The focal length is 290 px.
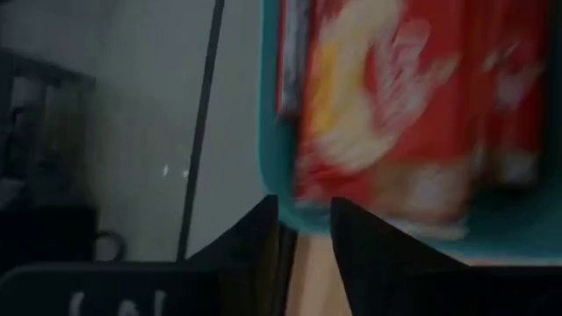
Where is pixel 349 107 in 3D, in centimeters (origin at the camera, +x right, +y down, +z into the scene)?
(4.1, -3.3, 17.3)

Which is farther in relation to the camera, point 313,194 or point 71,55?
point 71,55

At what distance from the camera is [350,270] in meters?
0.084

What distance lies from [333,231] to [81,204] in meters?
2.244

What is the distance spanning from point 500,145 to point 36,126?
2.901 m

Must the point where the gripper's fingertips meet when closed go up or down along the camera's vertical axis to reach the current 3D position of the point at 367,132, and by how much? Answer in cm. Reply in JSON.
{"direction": "up", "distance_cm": 3.6}

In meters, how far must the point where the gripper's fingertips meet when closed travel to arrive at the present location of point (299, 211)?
0.074

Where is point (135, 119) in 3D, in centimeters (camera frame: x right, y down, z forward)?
(-92.0, -25.6, 176.1)

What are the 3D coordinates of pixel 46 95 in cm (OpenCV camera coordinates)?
(-190.9, -53.1, 227.0)

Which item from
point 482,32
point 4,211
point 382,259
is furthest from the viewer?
point 4,211

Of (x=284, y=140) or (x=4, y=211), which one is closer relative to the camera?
(x=284, y=140)

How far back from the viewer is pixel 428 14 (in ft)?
0.504

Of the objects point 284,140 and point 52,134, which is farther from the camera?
point 52,134

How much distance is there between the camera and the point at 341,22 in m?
0.184

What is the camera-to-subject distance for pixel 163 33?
1673 millimetres

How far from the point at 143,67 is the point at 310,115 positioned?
1.871 metres

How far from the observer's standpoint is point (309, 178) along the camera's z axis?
18.5 centimetres

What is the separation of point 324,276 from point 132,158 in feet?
5.817

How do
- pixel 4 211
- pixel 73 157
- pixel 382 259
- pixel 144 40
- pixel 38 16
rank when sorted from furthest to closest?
pixel 38 16 → pixel 73 157 → pixel 144 40 → pixel 4 211 → pixel 382 259

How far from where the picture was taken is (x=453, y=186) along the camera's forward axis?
141mm

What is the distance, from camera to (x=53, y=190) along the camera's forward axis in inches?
85.34

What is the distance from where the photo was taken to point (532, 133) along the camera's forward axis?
0.520ft

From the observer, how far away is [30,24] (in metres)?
2.513

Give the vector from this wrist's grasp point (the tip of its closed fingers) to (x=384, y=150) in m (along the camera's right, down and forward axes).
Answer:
(0.046, -0.025, 0.049)

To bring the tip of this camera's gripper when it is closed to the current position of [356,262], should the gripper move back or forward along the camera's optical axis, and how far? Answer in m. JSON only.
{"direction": "back", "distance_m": 0.029}

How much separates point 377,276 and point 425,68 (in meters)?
0.123

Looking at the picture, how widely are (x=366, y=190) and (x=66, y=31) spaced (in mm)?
2912
